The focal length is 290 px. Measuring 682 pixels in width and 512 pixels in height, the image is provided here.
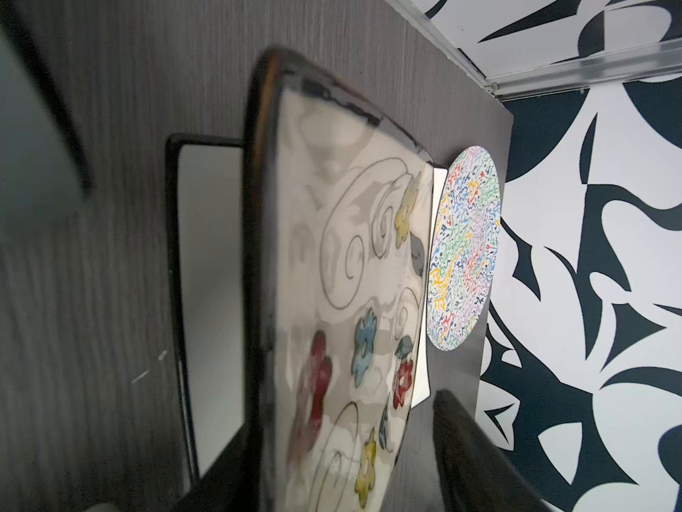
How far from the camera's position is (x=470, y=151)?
334 mm

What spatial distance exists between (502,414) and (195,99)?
2.319 ft

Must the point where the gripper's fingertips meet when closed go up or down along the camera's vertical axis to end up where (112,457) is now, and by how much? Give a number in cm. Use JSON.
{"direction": "down", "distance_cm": 3.5}

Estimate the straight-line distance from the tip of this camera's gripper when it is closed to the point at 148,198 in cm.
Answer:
11.7

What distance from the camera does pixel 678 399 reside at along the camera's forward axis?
404 millimetres

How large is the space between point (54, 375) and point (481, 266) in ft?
1.56

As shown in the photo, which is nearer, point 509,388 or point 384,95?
point 384,95

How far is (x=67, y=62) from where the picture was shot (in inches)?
4.07

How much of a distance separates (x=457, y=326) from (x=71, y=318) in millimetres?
403

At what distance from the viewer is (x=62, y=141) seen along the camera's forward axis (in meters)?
0.11

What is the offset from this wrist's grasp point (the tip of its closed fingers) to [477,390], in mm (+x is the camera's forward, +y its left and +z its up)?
(464, -267, -200)

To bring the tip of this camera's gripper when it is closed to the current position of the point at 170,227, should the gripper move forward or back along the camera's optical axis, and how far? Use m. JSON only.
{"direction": "forward", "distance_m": 0.035}

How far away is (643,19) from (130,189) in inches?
21.04

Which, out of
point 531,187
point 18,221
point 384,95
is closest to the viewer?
point 18,221

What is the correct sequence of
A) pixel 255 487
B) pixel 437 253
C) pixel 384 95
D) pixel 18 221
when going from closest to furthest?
pixel 255 487 < pixel 18 221 < pixel 384 95 < pixel 437 253

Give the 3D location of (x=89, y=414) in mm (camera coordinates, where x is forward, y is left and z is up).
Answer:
(126, 103, -60)

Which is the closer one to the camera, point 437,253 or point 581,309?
point 437,253

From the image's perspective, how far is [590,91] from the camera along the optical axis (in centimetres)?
42.3

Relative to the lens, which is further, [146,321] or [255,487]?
[146,321]

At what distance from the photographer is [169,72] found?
0.12 m

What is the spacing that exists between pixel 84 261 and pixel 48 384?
0.04m

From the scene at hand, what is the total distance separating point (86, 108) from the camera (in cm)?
10.9

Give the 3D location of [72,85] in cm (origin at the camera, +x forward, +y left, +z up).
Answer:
(10.6, 9.5, 5.7)

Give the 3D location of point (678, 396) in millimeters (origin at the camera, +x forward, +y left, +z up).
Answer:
(403, -504, -197)

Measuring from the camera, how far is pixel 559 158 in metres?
0.46

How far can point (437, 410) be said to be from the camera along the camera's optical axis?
9.1 cm

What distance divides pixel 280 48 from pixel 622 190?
1.759ft
